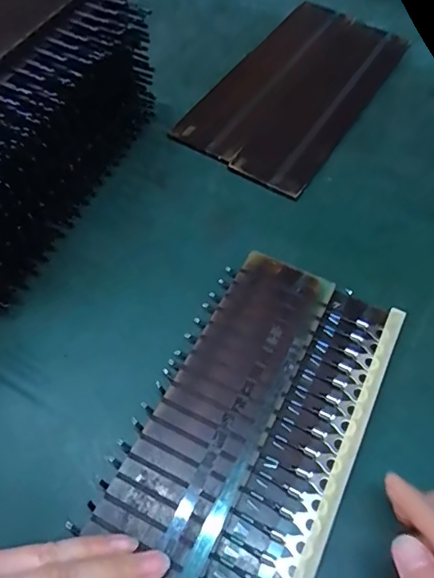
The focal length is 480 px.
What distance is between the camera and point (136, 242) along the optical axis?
14.18 inches

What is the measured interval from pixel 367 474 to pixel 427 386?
7.3 centimetres

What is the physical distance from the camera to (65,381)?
30.1 cm

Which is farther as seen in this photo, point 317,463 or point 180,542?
point 317,463

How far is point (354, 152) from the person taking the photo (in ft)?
1.388

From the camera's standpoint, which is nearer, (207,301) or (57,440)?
(57,440)

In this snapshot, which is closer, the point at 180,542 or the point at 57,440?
the point at 180,542

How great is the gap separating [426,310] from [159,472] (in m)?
0.209

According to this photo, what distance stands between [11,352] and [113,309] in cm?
7.0

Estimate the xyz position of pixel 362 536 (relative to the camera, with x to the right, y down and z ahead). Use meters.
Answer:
(0.078, 0.132, 0.256)

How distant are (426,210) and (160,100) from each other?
254 mm

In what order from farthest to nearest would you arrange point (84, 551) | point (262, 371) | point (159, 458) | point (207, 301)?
point (207, 301)
point (262, 371)
point (159, 458)
point (84, 551)

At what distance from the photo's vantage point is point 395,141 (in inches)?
17.07

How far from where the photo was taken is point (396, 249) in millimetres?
361

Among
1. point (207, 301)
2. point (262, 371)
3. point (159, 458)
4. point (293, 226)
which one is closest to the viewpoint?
point (159, 458)

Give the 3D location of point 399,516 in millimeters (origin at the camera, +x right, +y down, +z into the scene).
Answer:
(97, 121, 255)

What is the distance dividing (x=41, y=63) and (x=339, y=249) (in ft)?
0.762

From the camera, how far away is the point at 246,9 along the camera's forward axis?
0.557 metres

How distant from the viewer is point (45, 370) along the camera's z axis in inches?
12.04

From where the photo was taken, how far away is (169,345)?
312mm

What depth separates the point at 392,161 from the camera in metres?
0.418

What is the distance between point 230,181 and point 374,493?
25.3 cm

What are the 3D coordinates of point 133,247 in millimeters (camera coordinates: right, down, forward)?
(-61, -31, 358)
